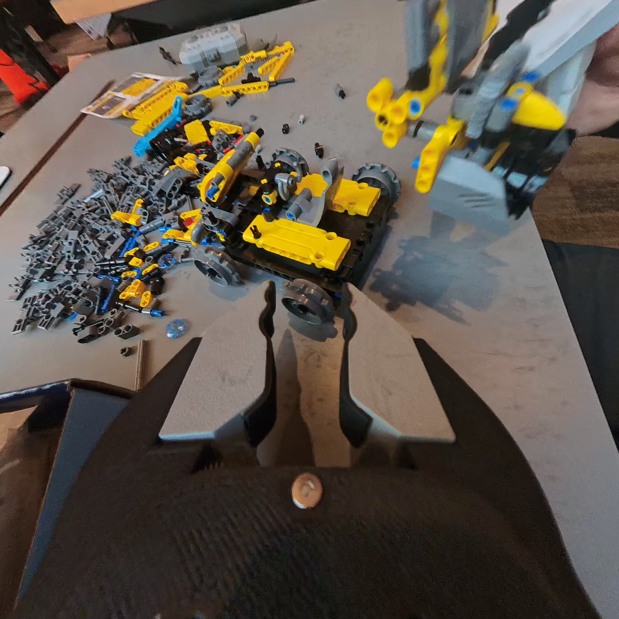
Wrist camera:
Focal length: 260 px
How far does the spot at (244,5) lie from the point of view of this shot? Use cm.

51.7 centimeters.

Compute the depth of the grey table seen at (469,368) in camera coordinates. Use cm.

15.2 centimeters.

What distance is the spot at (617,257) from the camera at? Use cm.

26.4 centimeters.

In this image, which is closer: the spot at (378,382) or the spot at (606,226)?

The spot at (378,382).

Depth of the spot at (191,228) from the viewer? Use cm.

24.6 centimeters.

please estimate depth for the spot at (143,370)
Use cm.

19.3 centimeters.

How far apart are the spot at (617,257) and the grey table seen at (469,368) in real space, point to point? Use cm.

26.1 centimeters.

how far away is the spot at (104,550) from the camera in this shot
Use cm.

4.3 centimeters.

